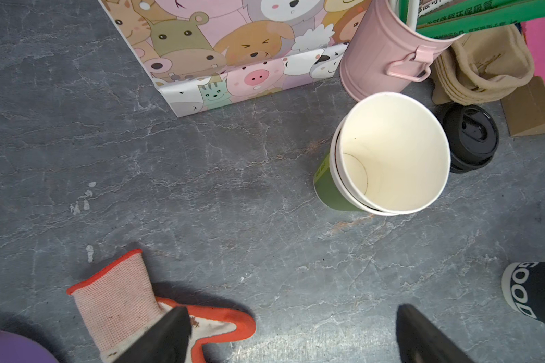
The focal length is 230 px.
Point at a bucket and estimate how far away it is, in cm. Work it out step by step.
Pixel: (388, 56)
Edges: (355, 33), (425, 79)
Apparent size = √((425 - 355)² + (79 - 33)²) = 84 px
Real size ≈ 9.0 cm
Distance from the camera = focal length × real size / apparent size = 230 × 9.0 / 84 = 24.6 cm
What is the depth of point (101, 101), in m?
0.27
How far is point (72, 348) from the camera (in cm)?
22.7
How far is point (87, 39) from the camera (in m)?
0.28
